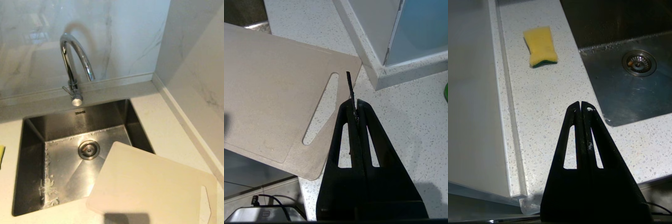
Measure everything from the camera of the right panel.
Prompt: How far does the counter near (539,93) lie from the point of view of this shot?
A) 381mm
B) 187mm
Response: A

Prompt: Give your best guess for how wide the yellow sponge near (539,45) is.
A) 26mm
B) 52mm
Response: B

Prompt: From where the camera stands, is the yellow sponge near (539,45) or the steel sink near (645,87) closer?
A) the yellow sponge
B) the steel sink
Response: A

